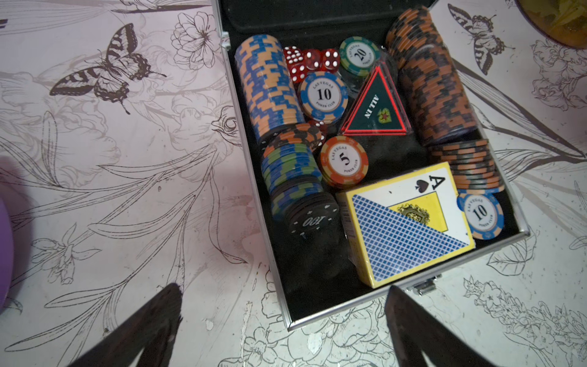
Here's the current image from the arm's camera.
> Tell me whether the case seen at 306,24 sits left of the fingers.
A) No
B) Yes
A
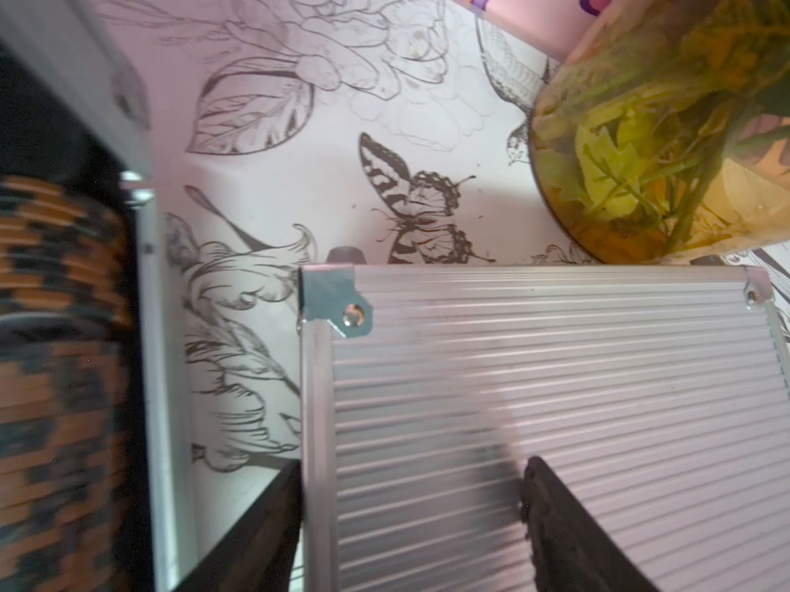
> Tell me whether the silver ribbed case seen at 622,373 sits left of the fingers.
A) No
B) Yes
A
